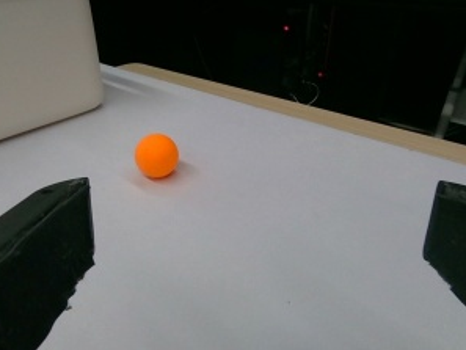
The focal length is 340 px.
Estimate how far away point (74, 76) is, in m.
0.417
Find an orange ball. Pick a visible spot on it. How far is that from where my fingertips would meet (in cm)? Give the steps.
Where the fingertips would meet: at (250, 183), depth ~ 11.2 cm
Orange ball: at (156, 153), depth ~ 29.9 cm
Forward = object depth - fingertip depth = 29.9 - 11.2 = 18.7 cm
Right of the fingertips ~ -6.8 cm
Down from the fingertips ~ -1.5 cm
Total distance = sqrt(forward**2 + right**2 + down**2) = sqrt(18.7**2 + (-6.8)**2 + (-1.5)**2) = 20.0 cm
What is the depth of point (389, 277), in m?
0.218
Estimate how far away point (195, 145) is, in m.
0.377
